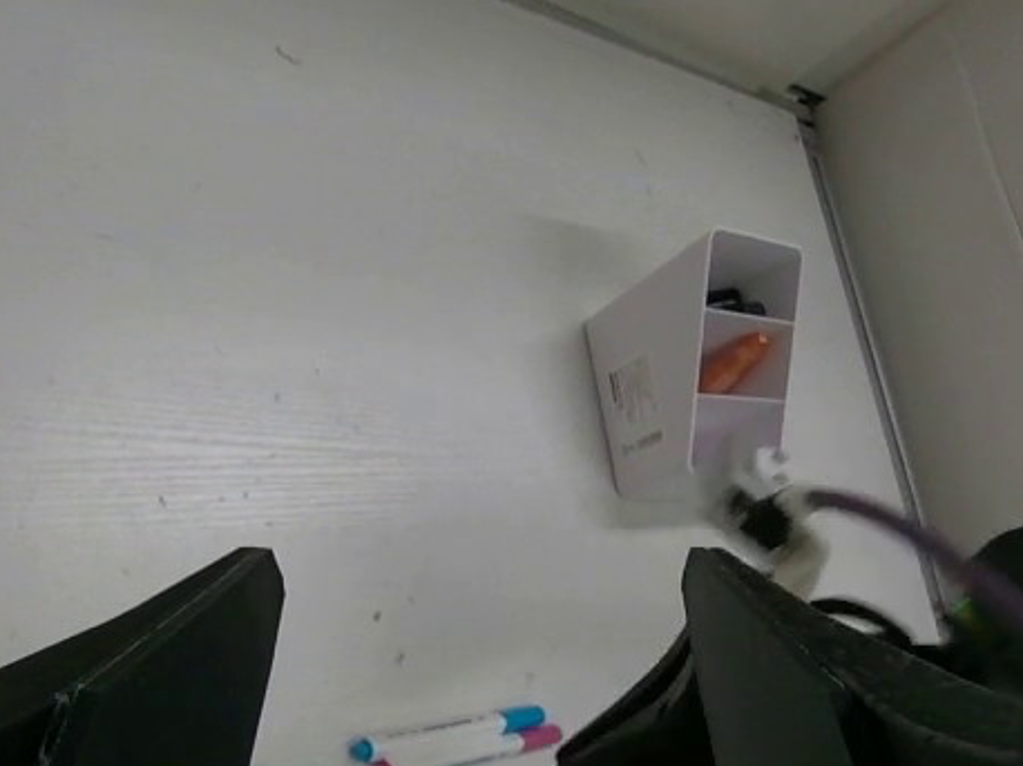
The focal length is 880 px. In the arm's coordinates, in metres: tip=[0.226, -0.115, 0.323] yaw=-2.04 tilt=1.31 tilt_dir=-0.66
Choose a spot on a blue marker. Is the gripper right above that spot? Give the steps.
Blue marker: pixel (510, 720)
Spot straight below the gripper: (115, 714)
Error right in the image ≈ 0.216 m
Error up in the image ≈ 0.006 m
Image right, in the arm's axes = (cos(yaw), sin(yaw)) = (cos(-2.04), sin(-2.04)) = (-0.452, -0.892)
Image up, in the arm's axes = (-sin(yaw), cos(yaw)) = (0.892, -0.452)
Move = error right · image right + error up · image up = 0.216 · (-0.452, -0.892) + 0.006 · (0.892, -0.452) = (-0.092, -0.195) m
Target = tip + move = (0.226, -0.115) + (-0.092, -0.195) = (0.134, -0.310) m
Distance to move = √((-0.092)² + (-0.195)²) = 0.216 m
Lined up (within 0.02 m)? 0.216 ≥ 0.02, so no
